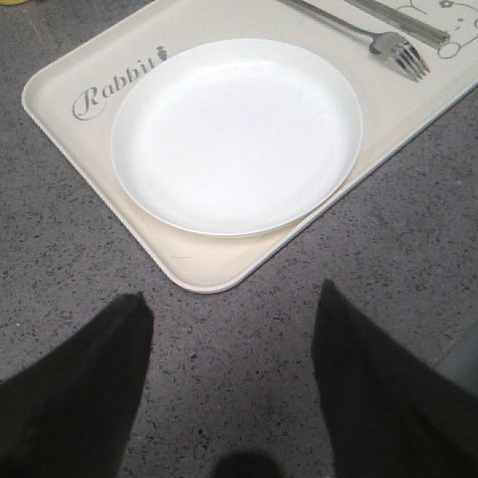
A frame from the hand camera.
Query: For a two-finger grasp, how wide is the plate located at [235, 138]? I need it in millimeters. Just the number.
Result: 182
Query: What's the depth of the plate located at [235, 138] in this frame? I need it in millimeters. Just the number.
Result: 372
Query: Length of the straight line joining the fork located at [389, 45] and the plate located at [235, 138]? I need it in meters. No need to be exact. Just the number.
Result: 0.15
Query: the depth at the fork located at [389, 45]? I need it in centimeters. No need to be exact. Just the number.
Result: 40
